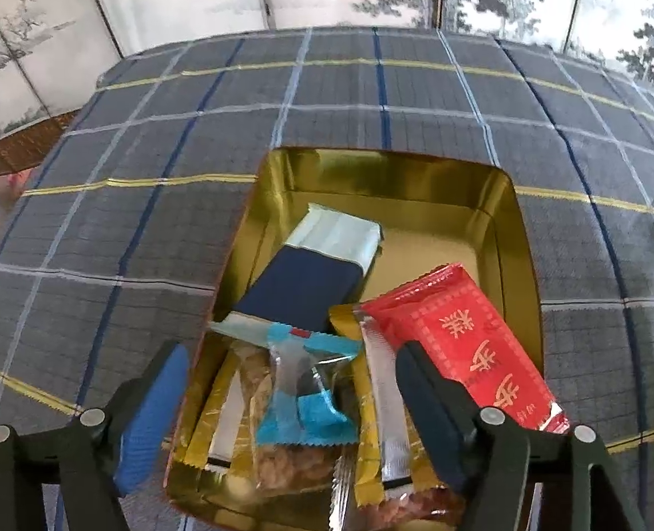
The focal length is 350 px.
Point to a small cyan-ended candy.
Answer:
(302, 394)

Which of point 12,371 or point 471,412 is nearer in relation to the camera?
point 471,412

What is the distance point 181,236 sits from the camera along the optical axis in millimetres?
264

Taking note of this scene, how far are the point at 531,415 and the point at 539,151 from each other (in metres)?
0.28

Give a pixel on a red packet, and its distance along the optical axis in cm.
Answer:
(471, 346), 14.4 cm

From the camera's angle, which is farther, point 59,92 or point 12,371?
point 59,92

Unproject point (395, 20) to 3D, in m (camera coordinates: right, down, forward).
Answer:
(0.213, -0.686, 0.808)

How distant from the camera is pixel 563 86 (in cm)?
37.4

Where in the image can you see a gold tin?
(408, 183)

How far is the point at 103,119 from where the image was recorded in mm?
379

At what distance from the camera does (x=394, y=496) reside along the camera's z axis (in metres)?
0.12

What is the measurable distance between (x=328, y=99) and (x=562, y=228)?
0.27m

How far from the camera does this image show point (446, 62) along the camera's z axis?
0.39 m

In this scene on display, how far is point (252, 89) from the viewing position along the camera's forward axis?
373 millimetres

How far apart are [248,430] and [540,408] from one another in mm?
143

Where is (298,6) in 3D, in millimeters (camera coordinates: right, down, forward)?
(-62, -736, 805)

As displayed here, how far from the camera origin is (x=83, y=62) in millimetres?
841

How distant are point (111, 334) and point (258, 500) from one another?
0.16 metres

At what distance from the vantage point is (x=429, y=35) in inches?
17.51

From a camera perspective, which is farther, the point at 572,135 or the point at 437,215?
the point at 572,135
